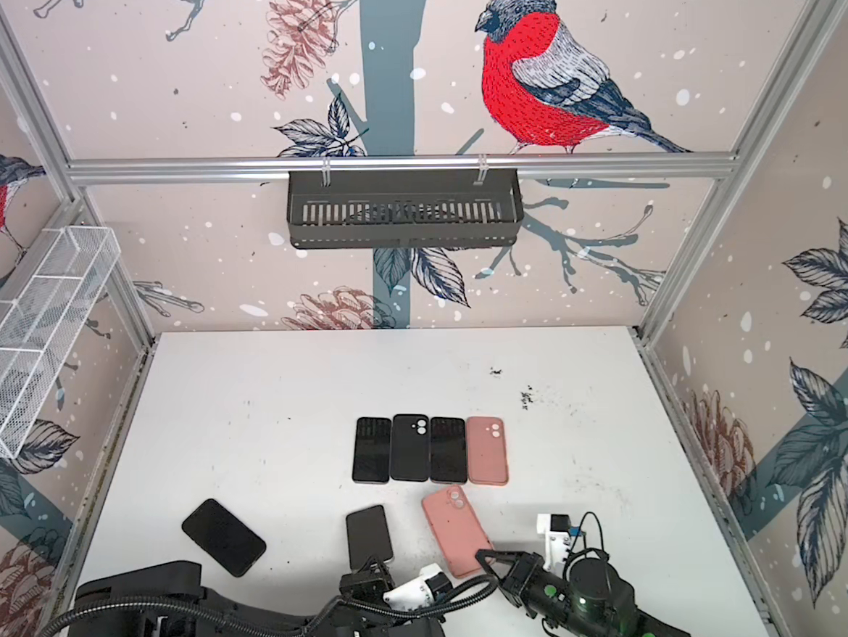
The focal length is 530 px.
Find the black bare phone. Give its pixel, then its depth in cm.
(447, 434), 106.4 cm
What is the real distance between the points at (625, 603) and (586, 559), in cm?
6.4
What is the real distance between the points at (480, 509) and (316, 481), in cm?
30.8
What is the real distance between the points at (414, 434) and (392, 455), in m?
0.081
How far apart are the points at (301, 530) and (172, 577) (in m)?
0.458
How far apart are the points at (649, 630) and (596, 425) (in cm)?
49.9
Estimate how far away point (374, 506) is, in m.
0.944
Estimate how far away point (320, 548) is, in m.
0.918
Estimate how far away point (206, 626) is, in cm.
45.6
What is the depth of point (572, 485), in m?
0.993
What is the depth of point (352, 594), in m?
0.718
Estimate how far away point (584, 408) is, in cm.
111.3
